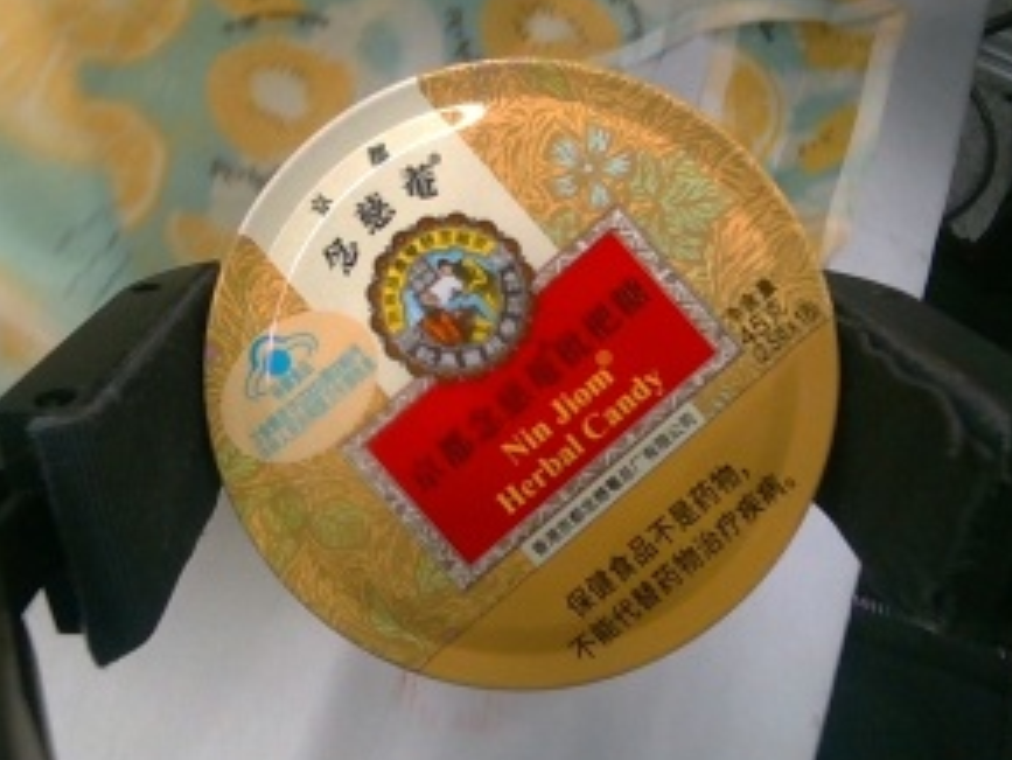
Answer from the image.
Choose which is wider in reality, the red label or the round candy tin at (x=523, y=337).
A: the round candy tin
B: the red label
Answer:
A
Tell me the move, in the camera's own directions (left/right, up/down, forward/back), that brings the round candy tin at (x=523, y=337) to where the red label at (x=488, y=446) is. Roughly is fine.
Answer:
left by 0.00 metres, down by 0.01 metres, forward by 0.00 metres
